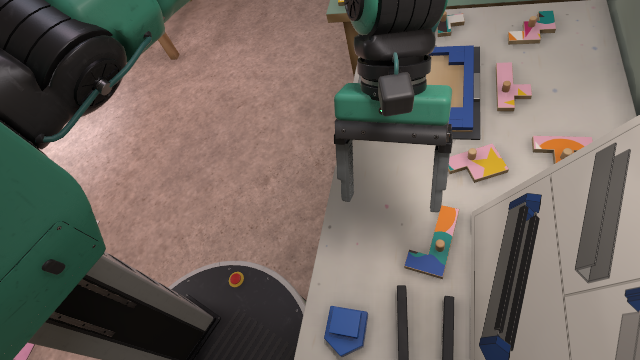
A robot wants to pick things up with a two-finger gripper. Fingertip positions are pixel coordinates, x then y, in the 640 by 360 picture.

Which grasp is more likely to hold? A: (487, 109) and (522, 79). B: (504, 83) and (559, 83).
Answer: A

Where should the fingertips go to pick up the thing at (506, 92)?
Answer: [[487, 74], [523, 103]]

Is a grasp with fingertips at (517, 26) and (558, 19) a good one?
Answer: Yes

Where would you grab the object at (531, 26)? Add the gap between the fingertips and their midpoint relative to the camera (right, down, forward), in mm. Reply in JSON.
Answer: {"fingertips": [[518, 20], [548, 36]], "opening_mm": 66, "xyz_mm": [384, -273, 710]}

